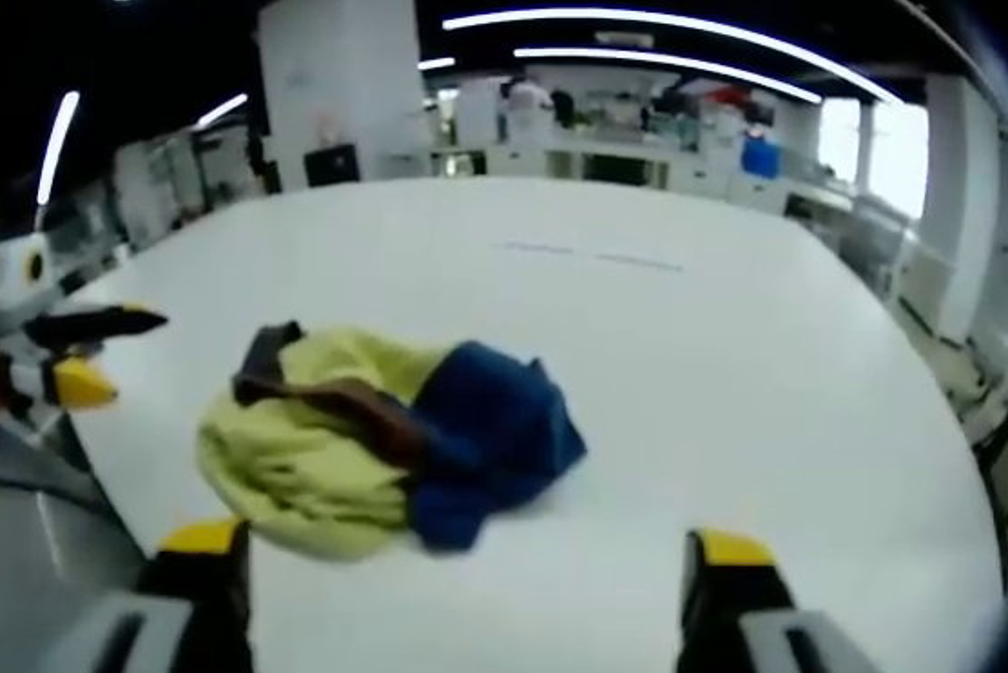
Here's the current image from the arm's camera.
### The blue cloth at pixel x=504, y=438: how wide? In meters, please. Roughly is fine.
0.10m

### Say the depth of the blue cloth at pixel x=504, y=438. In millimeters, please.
207mm

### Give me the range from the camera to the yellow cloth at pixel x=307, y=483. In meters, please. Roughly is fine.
0.19m

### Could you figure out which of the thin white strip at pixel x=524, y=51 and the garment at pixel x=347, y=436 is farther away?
the thin white strip

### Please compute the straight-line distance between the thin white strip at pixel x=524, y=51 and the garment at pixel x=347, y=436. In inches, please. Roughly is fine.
258in

